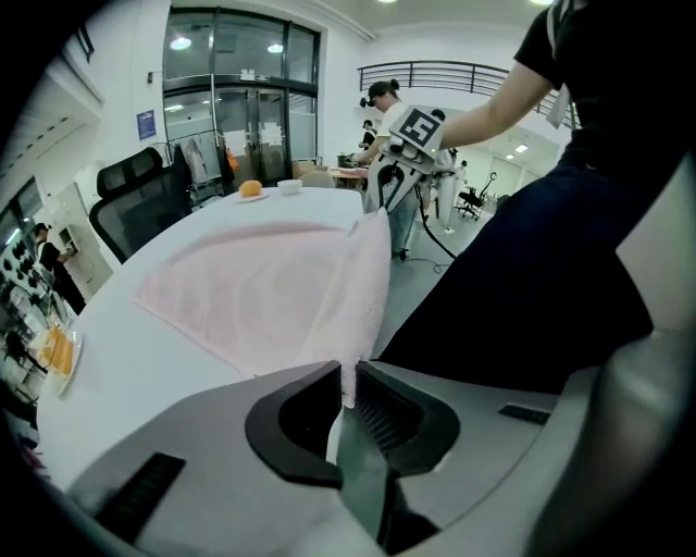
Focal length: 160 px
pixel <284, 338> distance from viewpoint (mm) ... 173
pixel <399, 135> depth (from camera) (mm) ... 213
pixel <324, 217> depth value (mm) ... 431
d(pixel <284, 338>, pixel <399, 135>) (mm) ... 346
